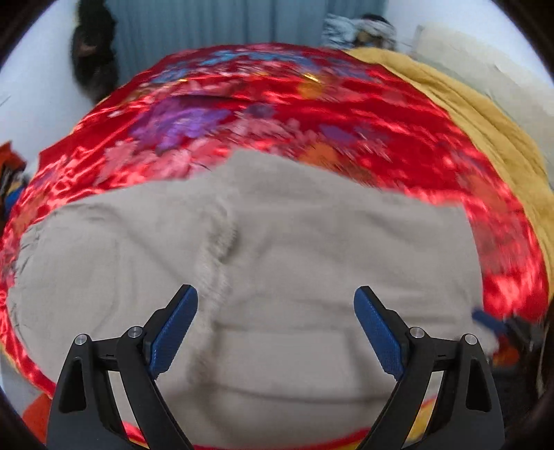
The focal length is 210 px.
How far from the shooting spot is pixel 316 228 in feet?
0.54

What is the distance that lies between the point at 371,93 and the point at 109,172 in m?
0.56

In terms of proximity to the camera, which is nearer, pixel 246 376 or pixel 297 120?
pixel 246 376

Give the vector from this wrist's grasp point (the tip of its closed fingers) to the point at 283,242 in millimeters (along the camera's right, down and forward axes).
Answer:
(6, -25, 27)

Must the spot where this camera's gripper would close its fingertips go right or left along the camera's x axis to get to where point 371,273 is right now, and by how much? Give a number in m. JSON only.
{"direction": "right", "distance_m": 0.074}

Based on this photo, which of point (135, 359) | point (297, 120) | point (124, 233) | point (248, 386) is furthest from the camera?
point (297, 120)

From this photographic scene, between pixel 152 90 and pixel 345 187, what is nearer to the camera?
pixel 345 187

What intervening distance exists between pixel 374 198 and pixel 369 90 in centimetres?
42.3

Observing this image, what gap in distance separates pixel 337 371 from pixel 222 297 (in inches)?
3.71

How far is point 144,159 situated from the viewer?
234 mm

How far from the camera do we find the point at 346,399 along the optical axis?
100mm

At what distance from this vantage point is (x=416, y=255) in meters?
0.16

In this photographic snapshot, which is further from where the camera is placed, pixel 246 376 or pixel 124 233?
pixel 124 233

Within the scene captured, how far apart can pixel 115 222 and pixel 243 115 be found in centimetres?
24.5

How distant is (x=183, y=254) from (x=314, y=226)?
105 millimetres

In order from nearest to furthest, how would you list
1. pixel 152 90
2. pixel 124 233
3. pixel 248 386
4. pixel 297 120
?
pixel 248 386, pixel 124 233, pixel 297 120, pixel 152 90

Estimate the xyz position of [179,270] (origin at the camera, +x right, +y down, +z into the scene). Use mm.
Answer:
(-73, 32, 146)

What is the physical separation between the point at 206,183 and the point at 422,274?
212 mm

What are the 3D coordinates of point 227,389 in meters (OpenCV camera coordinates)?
(-0.031, 0.102, 0.104)

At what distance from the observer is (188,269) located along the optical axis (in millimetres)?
147

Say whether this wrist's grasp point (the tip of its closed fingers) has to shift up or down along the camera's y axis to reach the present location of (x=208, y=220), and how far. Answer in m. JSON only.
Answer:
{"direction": "up", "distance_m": 0.042}

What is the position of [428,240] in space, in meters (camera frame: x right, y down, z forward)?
(0.146, 0.011, 0.166)

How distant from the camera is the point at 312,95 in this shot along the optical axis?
0.35 meters

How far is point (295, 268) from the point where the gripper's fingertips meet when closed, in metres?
0.03

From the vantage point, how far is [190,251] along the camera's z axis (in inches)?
6.04

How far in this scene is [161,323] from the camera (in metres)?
0.07

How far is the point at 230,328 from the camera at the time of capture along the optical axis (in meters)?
0.13
